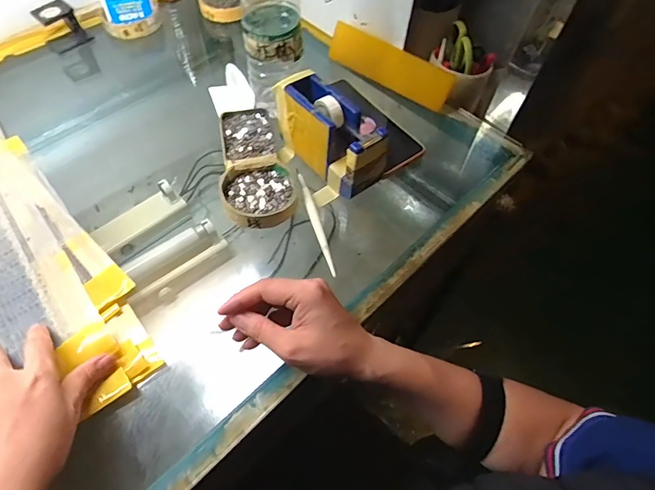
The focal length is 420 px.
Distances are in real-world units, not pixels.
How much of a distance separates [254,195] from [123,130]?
457 mm

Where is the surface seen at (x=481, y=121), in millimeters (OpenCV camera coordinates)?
(205, -165, 566)

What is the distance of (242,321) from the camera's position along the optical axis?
1.151ft

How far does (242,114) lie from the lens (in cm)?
52.9

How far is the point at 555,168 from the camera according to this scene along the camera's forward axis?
1.04 meters

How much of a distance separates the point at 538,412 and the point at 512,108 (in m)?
0.36

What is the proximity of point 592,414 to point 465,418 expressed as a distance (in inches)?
3.94

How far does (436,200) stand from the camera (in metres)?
0.70

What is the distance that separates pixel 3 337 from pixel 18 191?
0.549ft

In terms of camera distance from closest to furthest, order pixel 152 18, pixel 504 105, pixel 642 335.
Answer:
pixel 504 105 < pixel 152 18 < pixel 642 335

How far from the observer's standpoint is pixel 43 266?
1.324ft

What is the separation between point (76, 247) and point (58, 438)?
0.20 m

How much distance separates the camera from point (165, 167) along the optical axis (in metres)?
0.72

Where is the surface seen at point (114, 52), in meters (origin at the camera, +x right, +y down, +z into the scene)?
(-0.329, -0.297, 0.655)

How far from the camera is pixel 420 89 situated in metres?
0.58

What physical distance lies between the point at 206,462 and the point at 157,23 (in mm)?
609

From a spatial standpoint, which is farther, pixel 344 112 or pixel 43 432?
pixel 344 112

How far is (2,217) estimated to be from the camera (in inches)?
16.97

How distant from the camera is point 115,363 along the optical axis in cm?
35.4

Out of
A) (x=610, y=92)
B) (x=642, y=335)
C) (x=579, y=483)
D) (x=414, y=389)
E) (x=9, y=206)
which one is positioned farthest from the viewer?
(x=642, y=335)

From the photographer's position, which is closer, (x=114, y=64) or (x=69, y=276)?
(x=69, y=276)

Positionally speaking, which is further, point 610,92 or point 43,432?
point 610,92

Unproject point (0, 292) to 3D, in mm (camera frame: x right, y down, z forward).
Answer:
(-299, 44, 389)
